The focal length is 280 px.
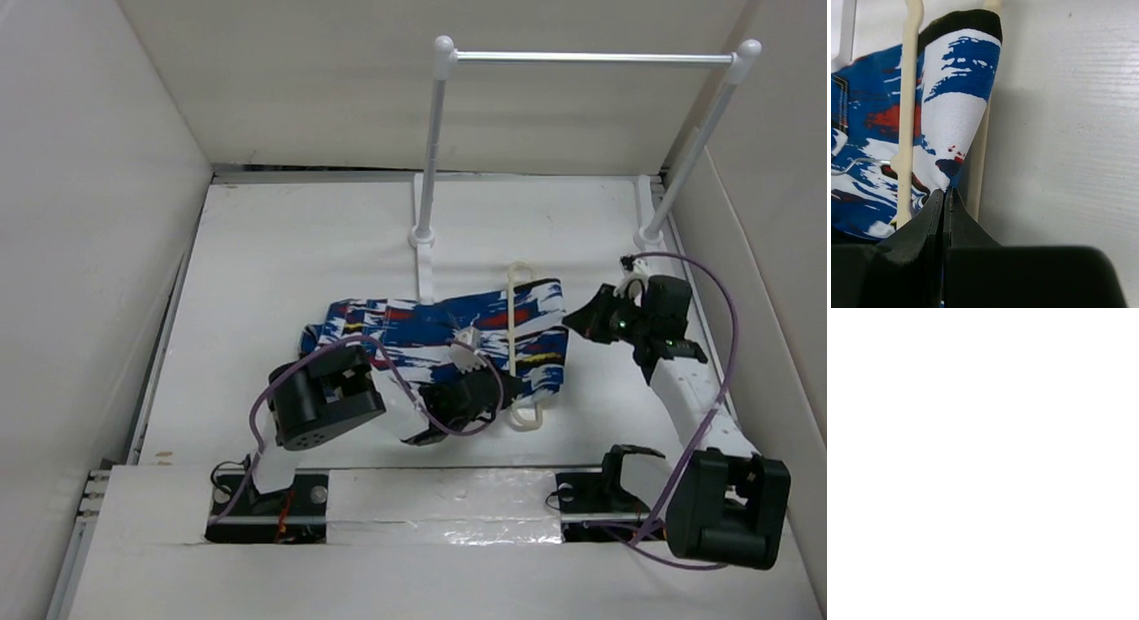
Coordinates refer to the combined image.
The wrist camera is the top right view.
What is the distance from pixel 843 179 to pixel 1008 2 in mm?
235

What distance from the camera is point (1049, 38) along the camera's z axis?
230 millimetres

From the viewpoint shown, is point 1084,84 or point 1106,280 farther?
point 1084,84

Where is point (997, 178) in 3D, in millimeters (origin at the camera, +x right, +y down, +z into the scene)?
(10, 21, 248)

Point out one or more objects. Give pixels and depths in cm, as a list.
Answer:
- trousers (959, 105): 15.0 cm

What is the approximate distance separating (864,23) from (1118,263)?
359mm

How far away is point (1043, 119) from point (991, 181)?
6.9 centimetres

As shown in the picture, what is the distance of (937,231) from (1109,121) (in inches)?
6.55

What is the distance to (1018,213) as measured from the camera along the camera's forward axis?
23.9 cm

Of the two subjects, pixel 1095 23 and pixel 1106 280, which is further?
pixel 1095 23

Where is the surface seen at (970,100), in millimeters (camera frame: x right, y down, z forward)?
(-8, -28, 151)

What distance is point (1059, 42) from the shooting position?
0.743 ft

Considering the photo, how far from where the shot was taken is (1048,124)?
0.753 feet

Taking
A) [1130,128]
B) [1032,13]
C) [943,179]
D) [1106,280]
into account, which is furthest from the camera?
[1032,13]

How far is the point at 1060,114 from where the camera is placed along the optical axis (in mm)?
225

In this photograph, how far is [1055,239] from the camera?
226mm

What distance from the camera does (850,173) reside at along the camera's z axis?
0.283m

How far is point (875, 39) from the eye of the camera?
1.050 ft
